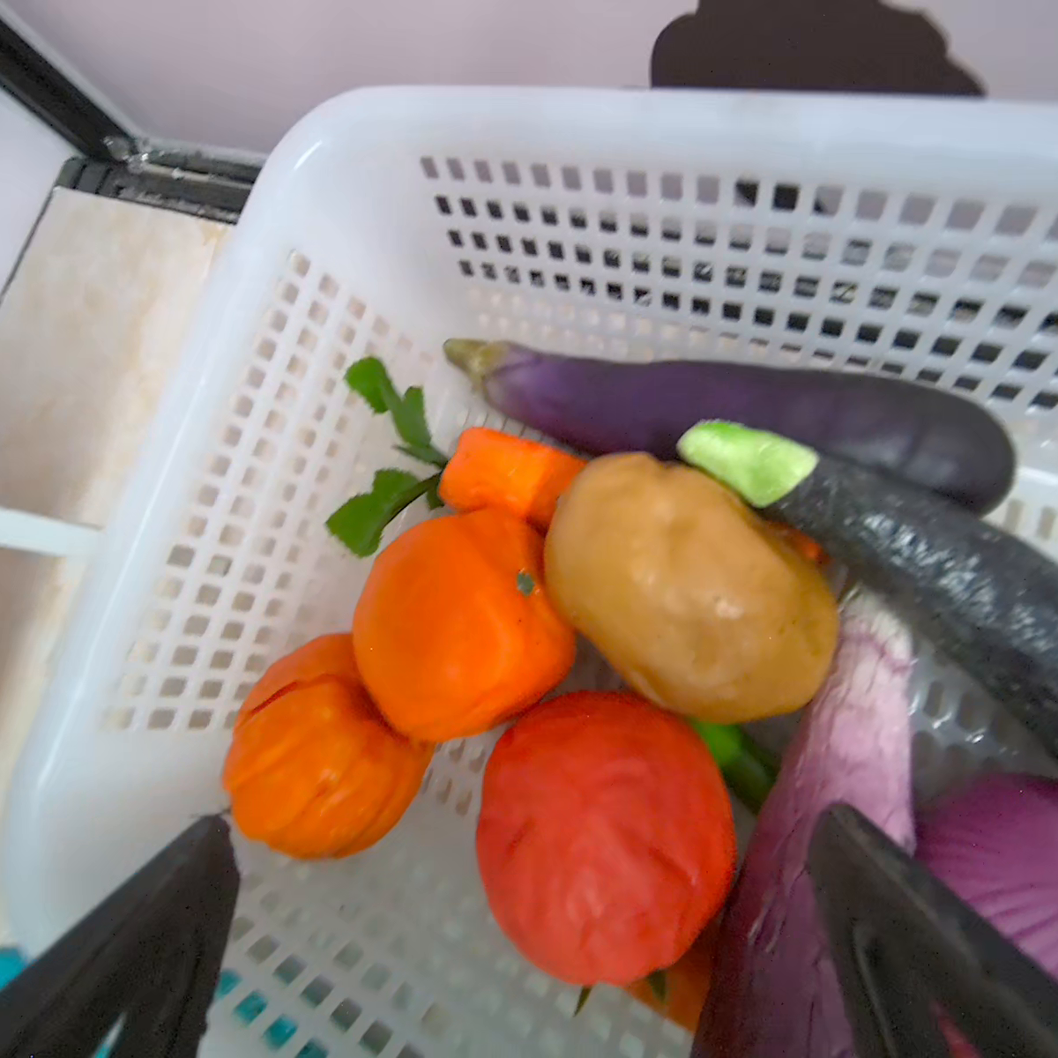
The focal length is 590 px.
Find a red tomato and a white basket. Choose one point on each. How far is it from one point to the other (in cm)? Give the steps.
Red tomato: at (602, 834), depth ≈ 15.4 cm
White basket: at (799, 129), depth ≈ 14.8 cm
Difference across the image ≈ 17.4 cm
Depth difference = 15.4 - 14.8 = 0.6 cm
Distance = sqrt(difference across the image^2 + depth difference^2) = sqrt(17.4^2 + 0.6^2) = 17.4 cm
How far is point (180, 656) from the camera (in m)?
0.211
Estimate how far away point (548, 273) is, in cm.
21.1
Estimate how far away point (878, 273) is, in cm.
16.4
